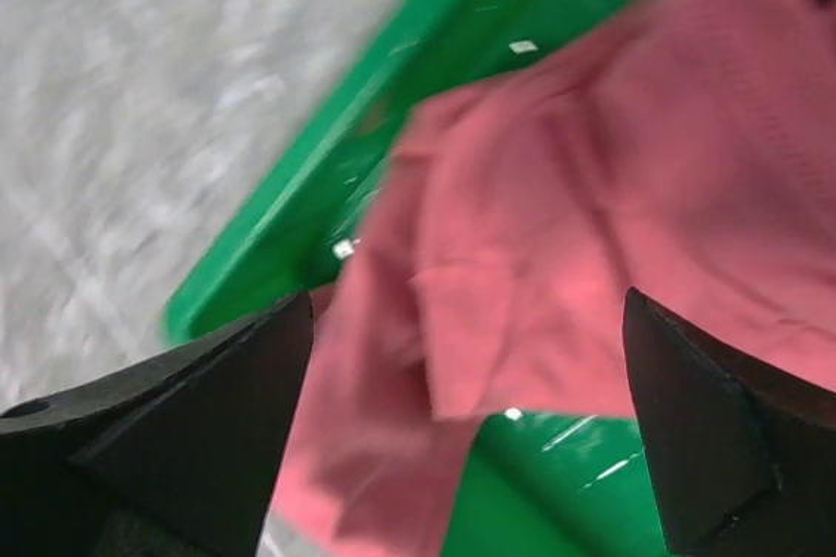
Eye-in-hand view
Would the cloth seen at 731,154 have to move leftward in the picture to reach its centre?
yes
To move the cloth seen at 731,154 closer to the middle of the picture, which way would it have to go, left or right?
left
